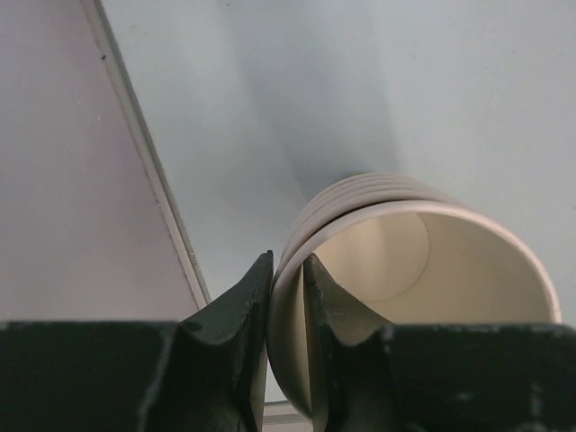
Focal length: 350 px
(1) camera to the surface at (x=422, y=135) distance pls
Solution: about 23.5 cm
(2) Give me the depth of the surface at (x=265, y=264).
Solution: about 12.6 cm
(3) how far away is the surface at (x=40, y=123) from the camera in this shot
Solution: about 24.3 cm
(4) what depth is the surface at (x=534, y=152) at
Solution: about 22.4 cm
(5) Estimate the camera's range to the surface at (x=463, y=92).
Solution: about 22.3 cm
